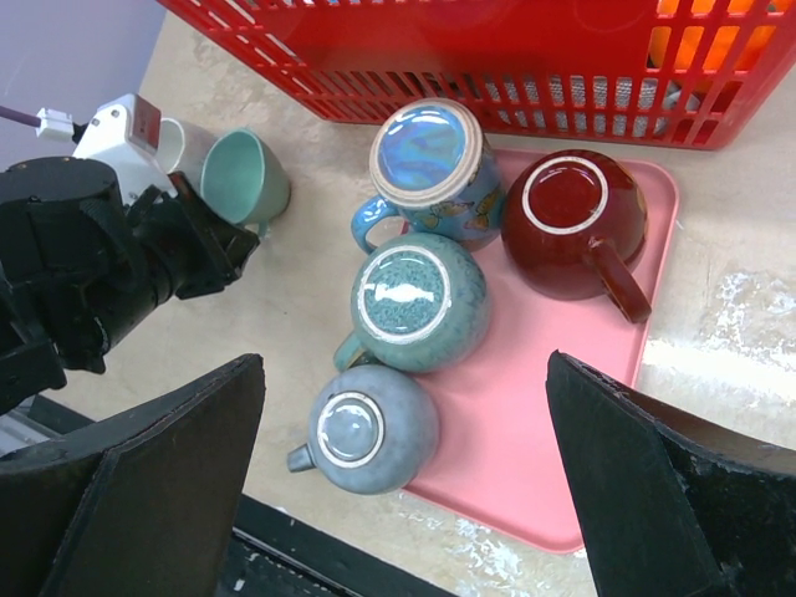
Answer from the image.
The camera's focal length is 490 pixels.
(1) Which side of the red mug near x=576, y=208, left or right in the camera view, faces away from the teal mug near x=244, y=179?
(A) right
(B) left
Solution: A
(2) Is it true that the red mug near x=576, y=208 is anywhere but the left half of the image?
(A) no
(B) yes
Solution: B
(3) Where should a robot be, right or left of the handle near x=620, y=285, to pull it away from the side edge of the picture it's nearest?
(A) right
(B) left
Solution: B
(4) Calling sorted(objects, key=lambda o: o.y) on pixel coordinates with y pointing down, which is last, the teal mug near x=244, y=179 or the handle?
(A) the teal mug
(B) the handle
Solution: B
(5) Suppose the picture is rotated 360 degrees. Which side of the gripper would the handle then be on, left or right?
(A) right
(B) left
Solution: A
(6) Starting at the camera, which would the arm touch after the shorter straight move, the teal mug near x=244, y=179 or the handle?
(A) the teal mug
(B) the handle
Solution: B
